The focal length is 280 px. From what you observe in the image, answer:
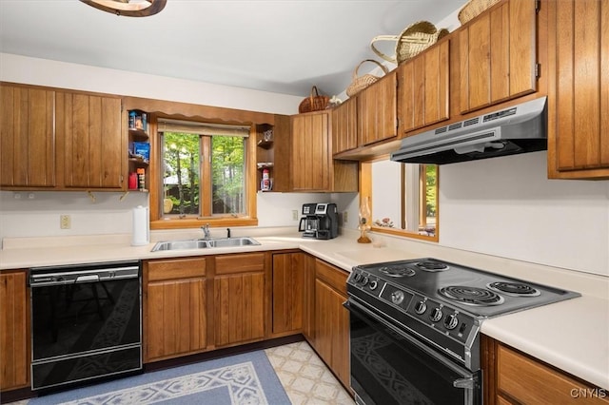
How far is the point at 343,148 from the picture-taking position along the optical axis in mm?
2492

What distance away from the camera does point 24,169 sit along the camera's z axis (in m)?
2.14

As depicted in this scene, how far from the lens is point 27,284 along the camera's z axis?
6.17 feet

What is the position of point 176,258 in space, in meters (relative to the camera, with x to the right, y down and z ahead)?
(-1.00, 0.44, 2.23)

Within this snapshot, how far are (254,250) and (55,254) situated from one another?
145cm

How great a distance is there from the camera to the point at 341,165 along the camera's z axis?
277 centimetres

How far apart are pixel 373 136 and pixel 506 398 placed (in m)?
1.60

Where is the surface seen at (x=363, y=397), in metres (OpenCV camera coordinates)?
(0.34, 1.11, 1.61)

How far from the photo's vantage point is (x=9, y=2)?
174 cm

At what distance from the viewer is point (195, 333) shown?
7.45ft

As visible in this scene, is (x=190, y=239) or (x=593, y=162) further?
(x=190, y=239)

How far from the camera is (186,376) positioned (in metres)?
2.13

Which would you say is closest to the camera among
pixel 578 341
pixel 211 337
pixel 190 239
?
pixel 578 341

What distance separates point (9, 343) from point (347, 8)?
10.1ft

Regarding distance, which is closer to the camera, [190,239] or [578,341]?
[578,341]

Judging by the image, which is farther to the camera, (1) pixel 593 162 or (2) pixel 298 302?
(2) pixel 298 302

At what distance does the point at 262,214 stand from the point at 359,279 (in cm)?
178

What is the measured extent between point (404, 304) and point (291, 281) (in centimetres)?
145

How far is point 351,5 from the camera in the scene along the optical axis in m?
1.79

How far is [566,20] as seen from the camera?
1010mm

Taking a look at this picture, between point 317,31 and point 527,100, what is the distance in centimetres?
148

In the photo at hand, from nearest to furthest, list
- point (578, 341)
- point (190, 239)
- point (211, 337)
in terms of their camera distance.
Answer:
point (578, 341)
point (211, 337)
point (190, 239)

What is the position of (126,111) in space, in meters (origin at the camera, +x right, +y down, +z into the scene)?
(-1.52, -0.77, 2.42)
